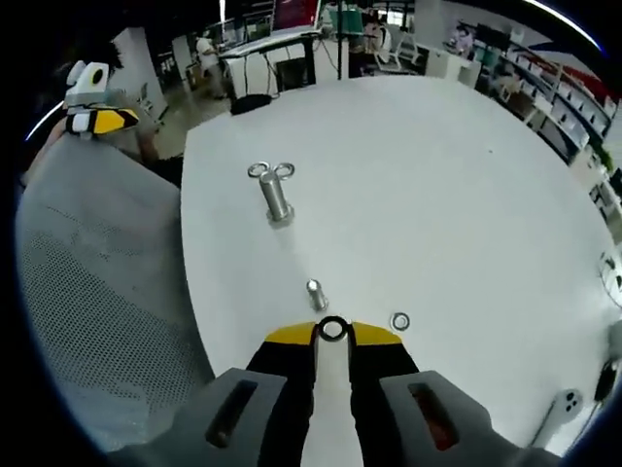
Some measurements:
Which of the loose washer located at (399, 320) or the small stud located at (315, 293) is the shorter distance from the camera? The small stud is the nearer one.
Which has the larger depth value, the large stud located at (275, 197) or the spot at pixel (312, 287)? The large stud located at (275, 197), I'd say.
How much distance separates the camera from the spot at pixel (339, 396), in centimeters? 14.2 centimeters or so.
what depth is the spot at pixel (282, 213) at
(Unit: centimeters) Depth: 22.7 centimeters.
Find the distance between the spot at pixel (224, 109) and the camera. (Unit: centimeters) I'd say 248.5 centimeters.
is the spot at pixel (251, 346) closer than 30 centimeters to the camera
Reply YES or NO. YES
